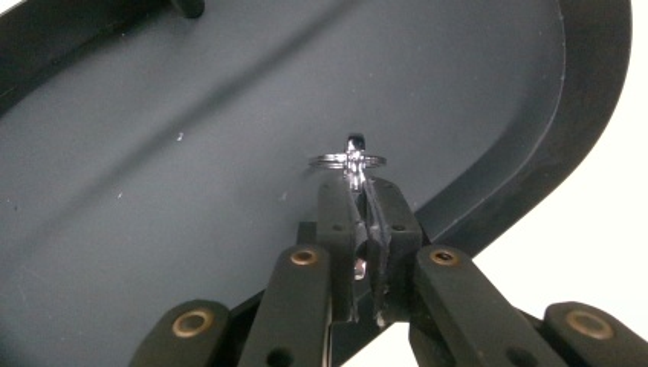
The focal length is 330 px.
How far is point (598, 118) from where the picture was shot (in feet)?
0.441

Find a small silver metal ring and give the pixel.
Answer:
[336, 161]

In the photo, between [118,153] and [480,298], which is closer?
[480,298]

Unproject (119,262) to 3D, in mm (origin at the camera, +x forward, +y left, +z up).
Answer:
(132, 82, -32)

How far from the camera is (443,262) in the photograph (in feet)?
0.236

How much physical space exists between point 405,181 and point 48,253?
5.84 inches

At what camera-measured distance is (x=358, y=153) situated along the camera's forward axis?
0.376ft

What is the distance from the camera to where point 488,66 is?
152 mm

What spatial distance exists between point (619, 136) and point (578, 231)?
0.173 ft

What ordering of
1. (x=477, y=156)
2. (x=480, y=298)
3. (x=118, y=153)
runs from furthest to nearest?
(x=477, y=156), (x=118, y=153), (x=480, y=298)

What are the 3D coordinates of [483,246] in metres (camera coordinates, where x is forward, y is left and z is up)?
(0.125, -0.060, -0.024)

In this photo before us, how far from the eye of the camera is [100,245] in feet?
0.430

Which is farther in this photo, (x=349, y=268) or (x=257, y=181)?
(x=257, y=181)

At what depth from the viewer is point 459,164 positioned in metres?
0.152

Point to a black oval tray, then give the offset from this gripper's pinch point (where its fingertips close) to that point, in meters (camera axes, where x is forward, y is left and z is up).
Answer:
[190,153], offset (0.021, 0.064, 0.020)

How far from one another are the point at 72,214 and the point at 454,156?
162mm

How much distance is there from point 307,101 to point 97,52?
0.277 feet

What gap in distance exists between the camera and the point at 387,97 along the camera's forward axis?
14.6 cm

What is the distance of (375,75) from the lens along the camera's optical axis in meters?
0.145
